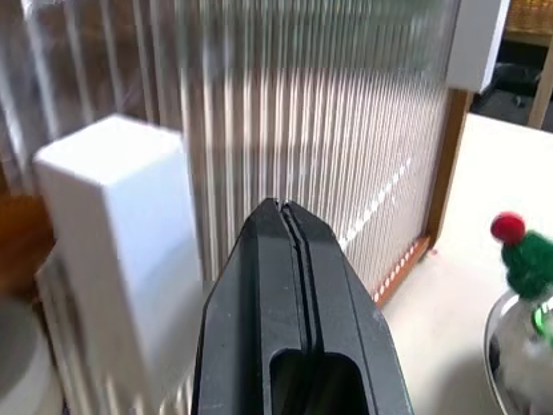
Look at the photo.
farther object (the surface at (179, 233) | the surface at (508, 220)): the surface at (508, 220)
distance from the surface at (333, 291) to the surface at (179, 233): 0.03 m
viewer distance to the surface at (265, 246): 0.08 m
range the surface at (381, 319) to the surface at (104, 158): 0.05 m
